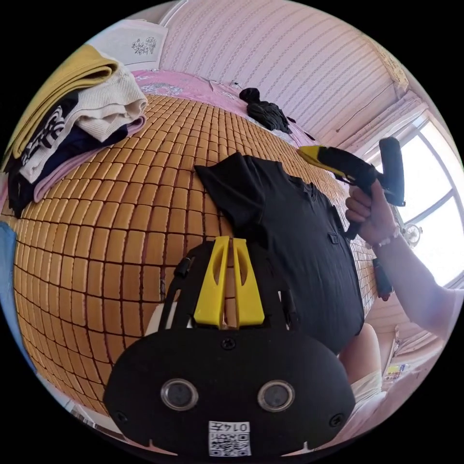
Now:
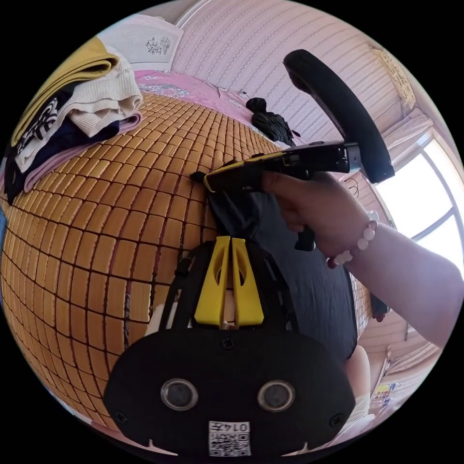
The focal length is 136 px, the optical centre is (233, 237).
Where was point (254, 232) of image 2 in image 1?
[261, 218]
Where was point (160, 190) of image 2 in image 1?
[177, 186]
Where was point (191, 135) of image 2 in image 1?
[194, 132]
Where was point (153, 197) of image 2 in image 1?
[172, 193]
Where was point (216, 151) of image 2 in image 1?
[220, 145]
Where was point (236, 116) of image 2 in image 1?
[232, 109]
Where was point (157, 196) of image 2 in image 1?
[175, 192]
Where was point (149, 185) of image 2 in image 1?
[166, 182]
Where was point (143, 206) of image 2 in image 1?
[165, 201]
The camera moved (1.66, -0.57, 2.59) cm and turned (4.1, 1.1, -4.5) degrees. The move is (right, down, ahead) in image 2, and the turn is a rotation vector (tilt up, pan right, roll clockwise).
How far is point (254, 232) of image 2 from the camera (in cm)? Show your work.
Same point in image 1: (261, 218)
Lens distortion: small
Corrected for the turn = (261, 218) rotated by (-4.1, -1.1, 4.5) degrees = (259, 230)
Disparity in x = 259 − 254 = 5 px, too small to triangulate
Estimated depth ≈ 21.0 cm
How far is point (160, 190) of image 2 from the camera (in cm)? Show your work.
Same point in image 1: (177, 186)
Lens distortion: too large to triangulate
Estimated depth ≈ 16.1 cm
